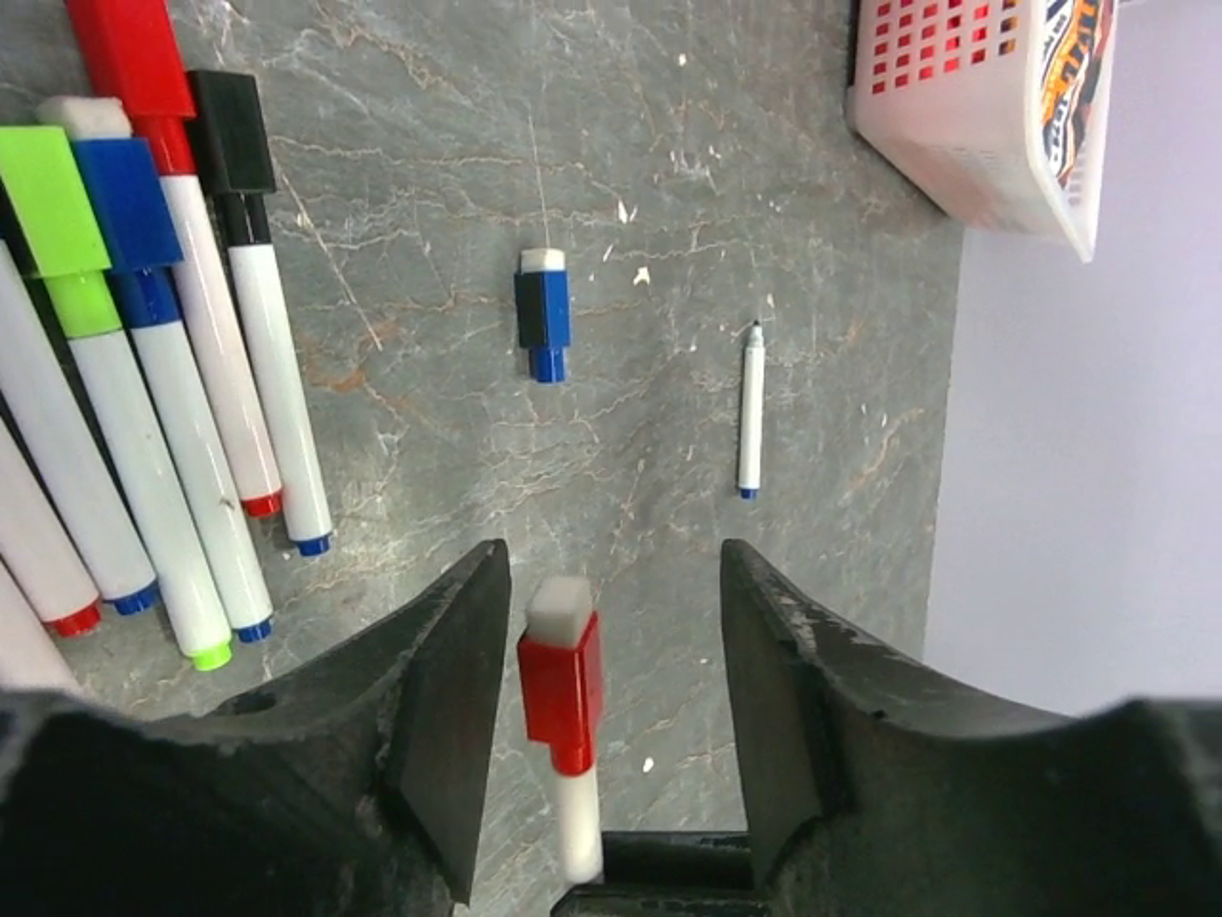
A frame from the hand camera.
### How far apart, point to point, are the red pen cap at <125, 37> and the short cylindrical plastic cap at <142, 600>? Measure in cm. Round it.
10 cm

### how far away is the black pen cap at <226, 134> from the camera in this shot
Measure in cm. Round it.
15 cm

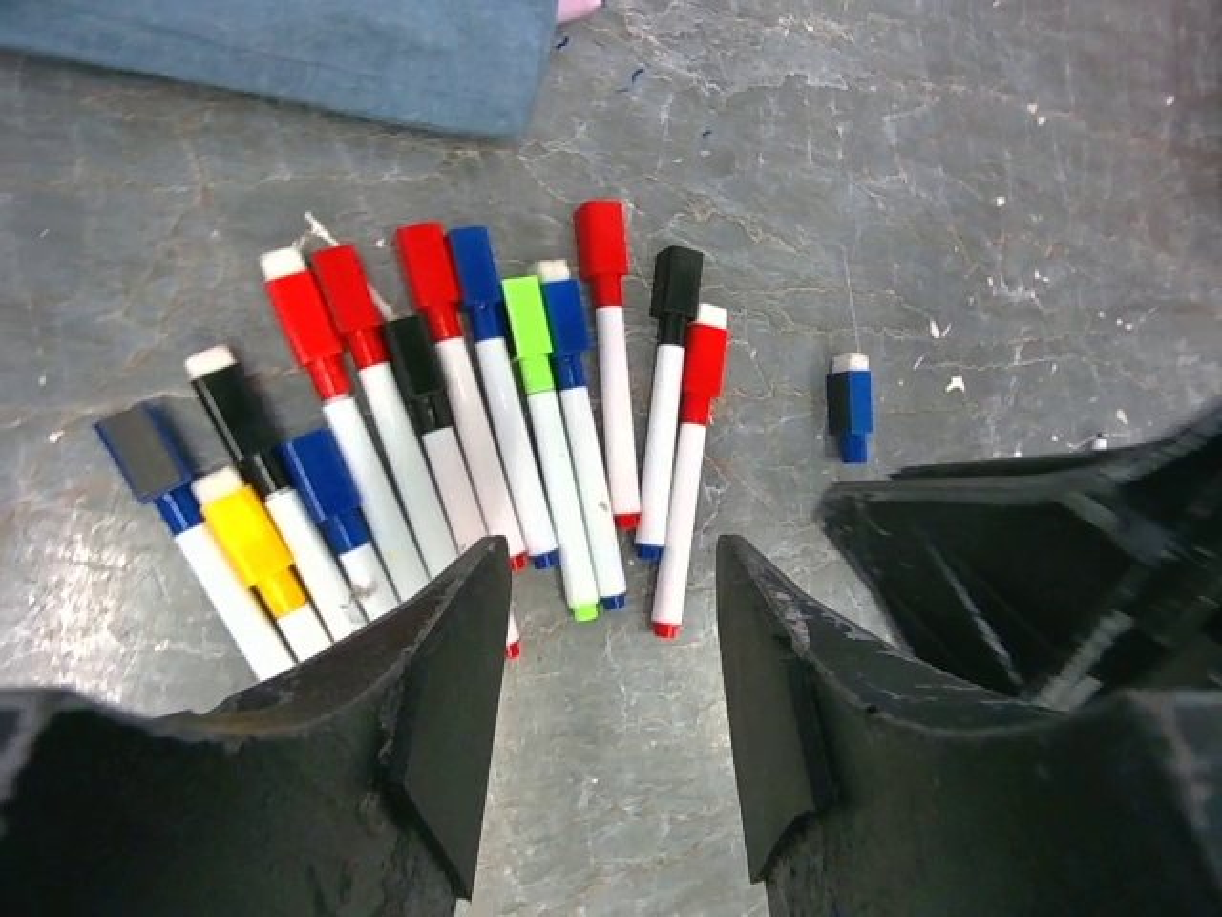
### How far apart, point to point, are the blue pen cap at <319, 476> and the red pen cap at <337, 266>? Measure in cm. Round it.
6 cm

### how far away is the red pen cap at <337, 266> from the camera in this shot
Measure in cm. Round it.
20 cm

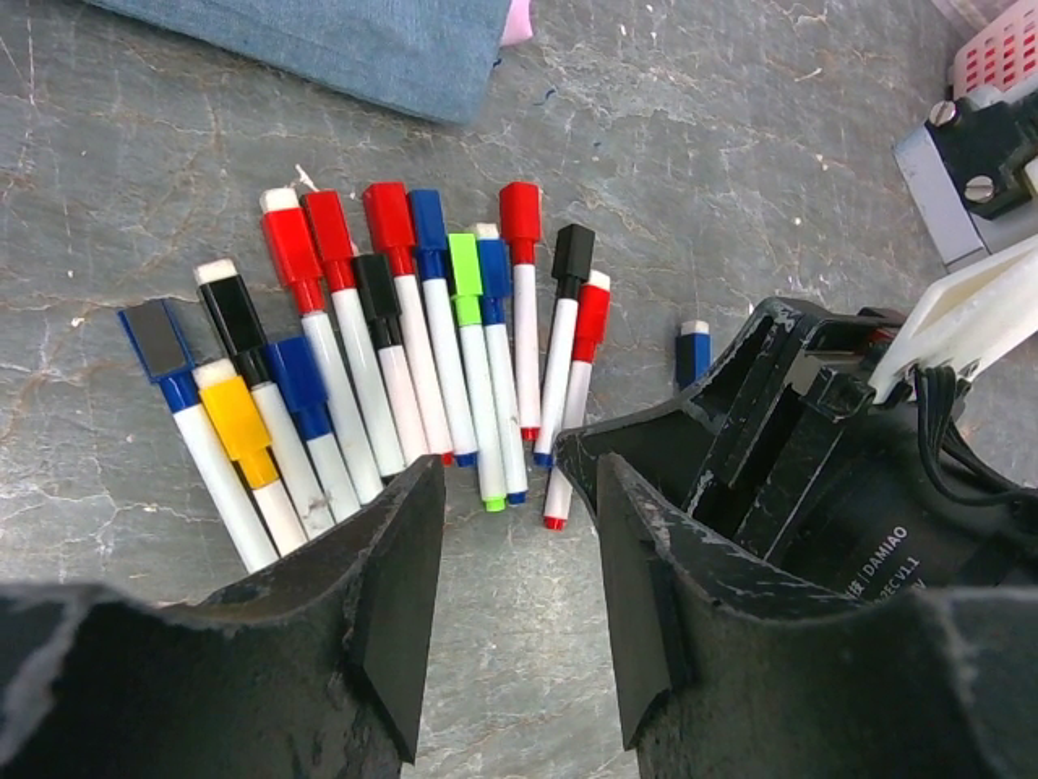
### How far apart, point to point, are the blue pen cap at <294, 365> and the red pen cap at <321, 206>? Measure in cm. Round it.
5 cm

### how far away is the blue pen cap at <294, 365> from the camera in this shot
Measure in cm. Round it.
20 cm

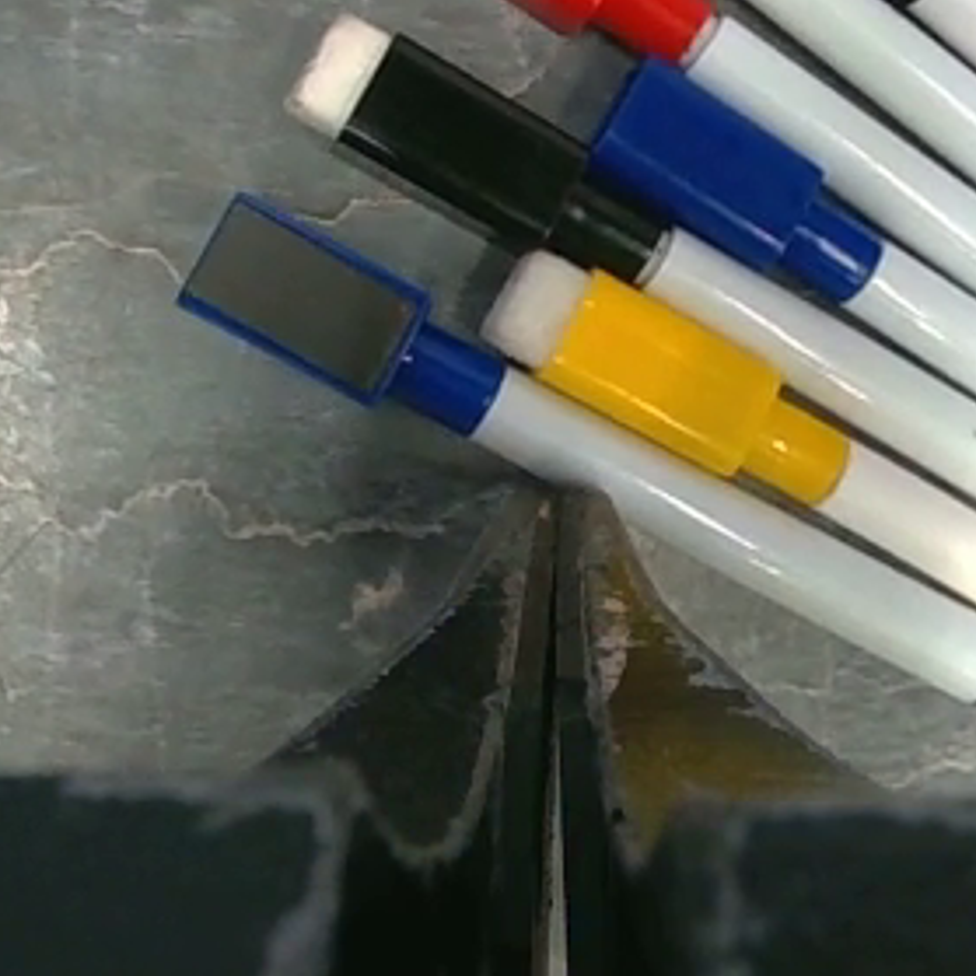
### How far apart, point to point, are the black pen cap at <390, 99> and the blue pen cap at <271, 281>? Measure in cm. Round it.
2 cm

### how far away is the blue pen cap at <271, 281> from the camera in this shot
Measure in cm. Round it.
14 cm

